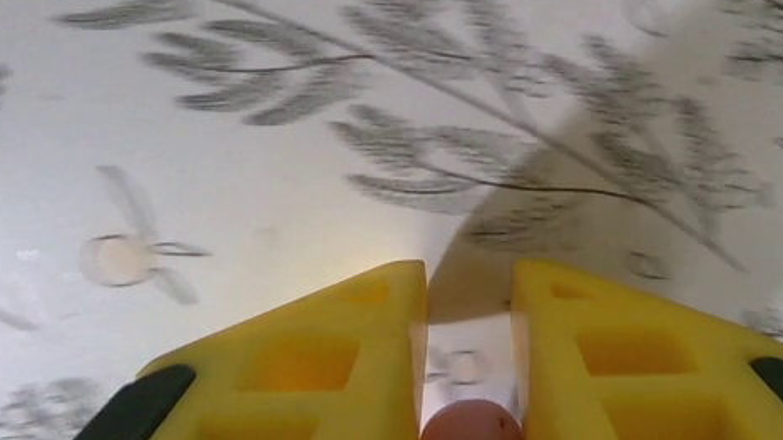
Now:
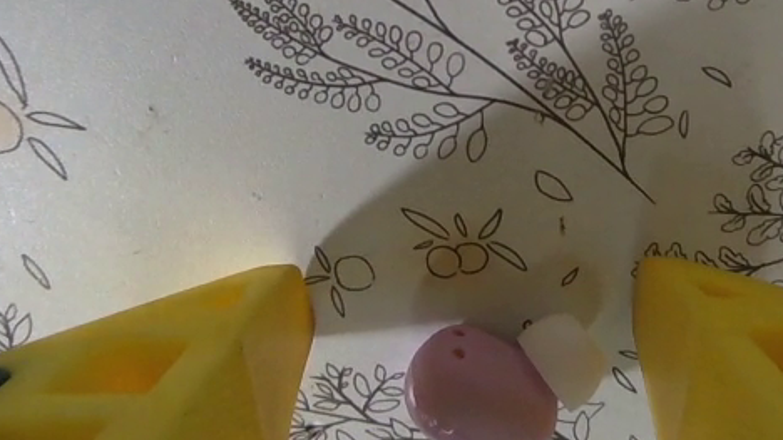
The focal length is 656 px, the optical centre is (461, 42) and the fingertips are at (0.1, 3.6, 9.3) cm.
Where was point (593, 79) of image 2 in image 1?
[674, 161]
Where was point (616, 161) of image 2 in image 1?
[704, 237]
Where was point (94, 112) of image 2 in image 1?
[215, 239]
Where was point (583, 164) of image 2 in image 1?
[673, 243]
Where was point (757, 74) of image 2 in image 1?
out of view
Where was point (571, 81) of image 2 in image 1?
[654, 165]
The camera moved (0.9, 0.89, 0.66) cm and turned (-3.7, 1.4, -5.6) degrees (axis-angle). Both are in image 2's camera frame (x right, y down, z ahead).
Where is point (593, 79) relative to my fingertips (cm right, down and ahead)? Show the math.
Match in image 1: (674, 161)
Lens distortion: small
Corrected for the turn = (674, 161) rotated by (3.7, -1.4, 5.6) degrees = (644, 136)
Disparity in y = 136 - 79 = 57 px
Pixels from centre = 136 - 42 = 94 px
Depth = (focal length * move down - pixels from centre * move ahead) / disparity = (656 * 0.89 - 94 * 0.66) / 57 = (583.84 - 62.04) / 57 = 521.8 / 57 = 9.2 cm
Right of the camera = (x - centre x) * depth / focal length = (593 - 461) * 9.2 / 656 = 1.9 cm
Down from the camera = (y - centre y) * depth / focal length = (79 - 42) * 9.2 / 656 = 0.5 cm
Offset = (right, down, depth) - fingertips = (1.9, 0.5, 9.2) - (0.1, 3.6, 9.3) = (1.8, -3.1, -0.1) cm
Between the fingers? no
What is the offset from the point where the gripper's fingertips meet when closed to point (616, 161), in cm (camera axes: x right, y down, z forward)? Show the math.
Match in image 1: (704, 237)
Lens distortion: small
Corrected for the turn = (704, 237) rotated by (3.7, -1.4, 5.6) degrees = (664, 212)
Disparity in y = 212 - 161 = 51 px
Pixels from centre = 212 - 42 = 170 px
Depth = (focal length * move down - pixels from centre * move ahead) / disparity = (656 * 0.89 - 170 * 0.66) / 51 = (583.84 - 112.2) / 51 = 471.64 / 51 = 9.2 cm
Right of the camera = (x - centre x) * depth / focal length = (616 - 461) * 9.2 / 656 = 2.2 cm
Down from the camera = (y - centre y) * depth / focal length = (161 - 42) * 9.2 / 656 = 1.7 cm
Offset = (right, down, depth) - fingertips = (2.2, 1.7, 9.2) - (0.1, 3.6, 9.3) = (2.1, -1.9, -0.1) cm
Between the fingers? maybe
